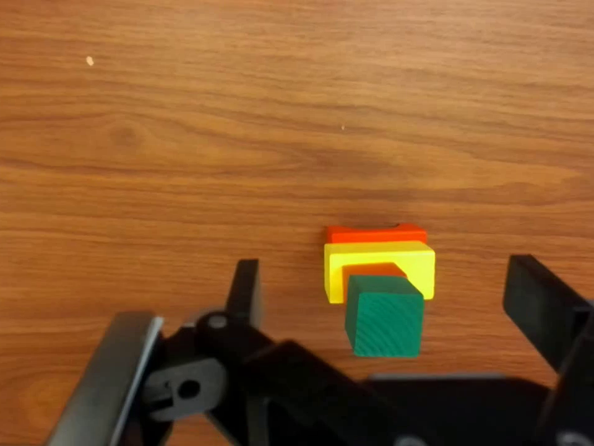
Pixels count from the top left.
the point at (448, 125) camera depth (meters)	0.319
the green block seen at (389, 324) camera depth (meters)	0.219
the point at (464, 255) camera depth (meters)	0.335
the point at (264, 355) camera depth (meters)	0.094
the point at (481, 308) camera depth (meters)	0.343
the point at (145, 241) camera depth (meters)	0.329
